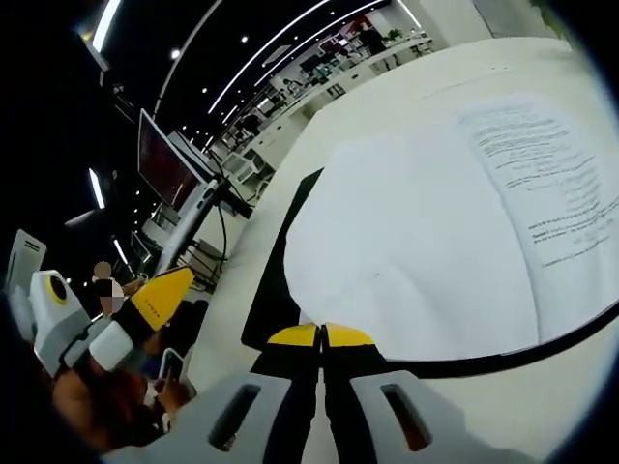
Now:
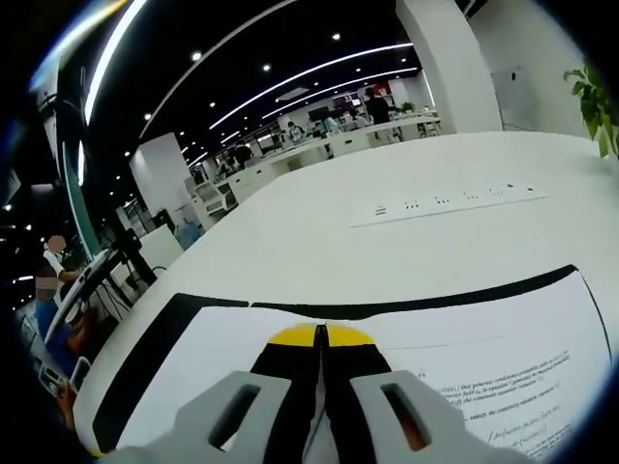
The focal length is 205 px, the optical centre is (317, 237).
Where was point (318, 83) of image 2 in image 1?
[298, 36]
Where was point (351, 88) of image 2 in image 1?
[331, 31]
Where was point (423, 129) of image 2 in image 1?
[416, 50]
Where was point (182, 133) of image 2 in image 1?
[184, 127]
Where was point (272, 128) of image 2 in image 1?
[267, 91]
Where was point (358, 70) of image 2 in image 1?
[332, 13]
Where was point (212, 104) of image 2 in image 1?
[204, 90]
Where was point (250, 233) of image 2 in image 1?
[339, 130]
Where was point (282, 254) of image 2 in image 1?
[381, 121]
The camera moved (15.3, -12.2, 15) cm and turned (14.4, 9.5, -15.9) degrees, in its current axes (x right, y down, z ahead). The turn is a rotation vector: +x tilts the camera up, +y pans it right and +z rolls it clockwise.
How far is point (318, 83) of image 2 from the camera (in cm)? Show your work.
In image 1: (298, 36)
Lens distortion: too large to triangulate
Depth by eye ≈ 482.7 cm
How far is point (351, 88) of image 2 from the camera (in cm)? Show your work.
In image 1: (331, 31)
Lens distortion: too large to triangulate
Depth by eye ≈ 495.0 cm
